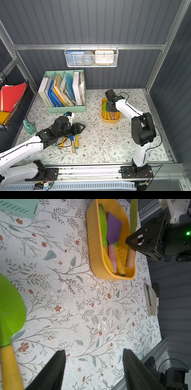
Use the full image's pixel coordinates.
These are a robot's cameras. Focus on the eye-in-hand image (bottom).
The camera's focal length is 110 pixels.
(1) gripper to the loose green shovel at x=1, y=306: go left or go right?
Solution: left
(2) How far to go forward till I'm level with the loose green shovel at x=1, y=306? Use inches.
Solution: around 3.2 in
